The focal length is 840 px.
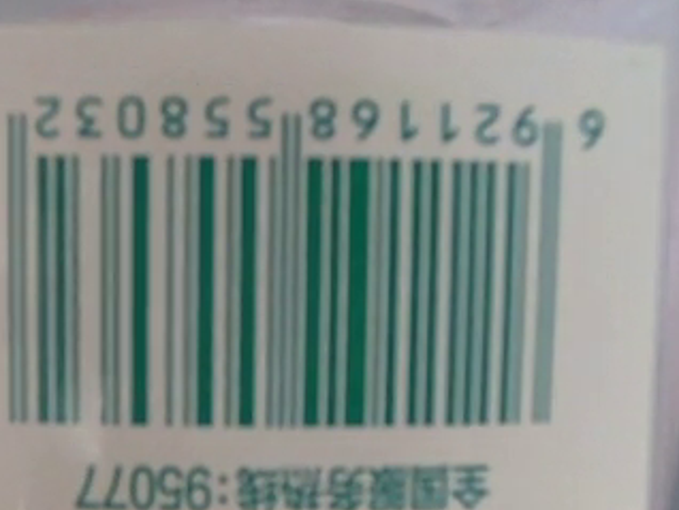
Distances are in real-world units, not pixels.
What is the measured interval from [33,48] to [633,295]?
0.138 feet

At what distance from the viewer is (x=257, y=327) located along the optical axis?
2.05 inches

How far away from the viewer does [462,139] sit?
5.6 cm

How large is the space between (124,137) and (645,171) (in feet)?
0.113

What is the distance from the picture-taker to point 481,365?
0.055m

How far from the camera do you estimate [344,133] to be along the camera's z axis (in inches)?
2.13

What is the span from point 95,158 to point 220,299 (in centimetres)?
1.2

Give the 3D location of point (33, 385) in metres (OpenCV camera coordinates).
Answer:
(-0.019, 0.008, 0.050)

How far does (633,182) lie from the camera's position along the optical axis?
0.195ft

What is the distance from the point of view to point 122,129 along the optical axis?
0.170ft

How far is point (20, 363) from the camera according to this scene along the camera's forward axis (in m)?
0.050

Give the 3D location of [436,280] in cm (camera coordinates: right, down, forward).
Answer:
(0.6, 0.2, 5.5)

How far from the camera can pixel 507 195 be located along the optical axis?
57 millimetres

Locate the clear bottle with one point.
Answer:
(253, 470)
